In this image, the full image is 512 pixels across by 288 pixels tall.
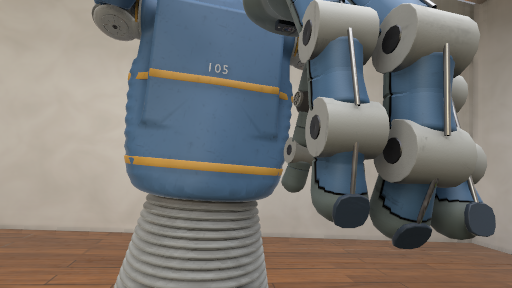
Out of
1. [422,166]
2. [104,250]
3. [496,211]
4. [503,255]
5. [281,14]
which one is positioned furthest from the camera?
[496,211]

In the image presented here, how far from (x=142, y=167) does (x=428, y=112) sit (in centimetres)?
63.5

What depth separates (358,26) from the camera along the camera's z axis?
0.351 feet

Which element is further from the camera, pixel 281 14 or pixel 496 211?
pixel 496 211

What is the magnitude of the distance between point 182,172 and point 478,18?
14.778 feet

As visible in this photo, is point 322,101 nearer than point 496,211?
Yes

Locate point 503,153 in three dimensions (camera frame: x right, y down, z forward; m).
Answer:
(2.811, 0.108, 3.006)

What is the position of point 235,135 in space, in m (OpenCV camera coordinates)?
(-0.052, -0.022, 0.676)

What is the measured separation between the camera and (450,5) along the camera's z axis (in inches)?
135.64

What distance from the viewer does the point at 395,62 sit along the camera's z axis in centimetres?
10.6

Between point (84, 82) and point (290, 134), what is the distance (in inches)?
81.43

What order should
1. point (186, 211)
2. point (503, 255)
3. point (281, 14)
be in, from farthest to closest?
point (503, 255) → point (186, 211) → point (281, 14)

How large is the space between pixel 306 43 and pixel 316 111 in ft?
0.11

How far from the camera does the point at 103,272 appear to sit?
1.58m

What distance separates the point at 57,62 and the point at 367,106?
3086 mm

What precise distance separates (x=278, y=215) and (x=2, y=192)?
2.49 meters

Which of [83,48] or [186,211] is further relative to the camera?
[83,48]

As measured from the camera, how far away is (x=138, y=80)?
69.7cm

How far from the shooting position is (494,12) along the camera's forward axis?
10.685 ft

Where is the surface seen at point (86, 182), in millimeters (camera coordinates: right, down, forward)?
(-1549, 352, 2418)

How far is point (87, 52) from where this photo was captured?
2.50 meters

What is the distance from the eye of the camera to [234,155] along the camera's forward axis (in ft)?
2.17

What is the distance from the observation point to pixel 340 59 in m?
0.10
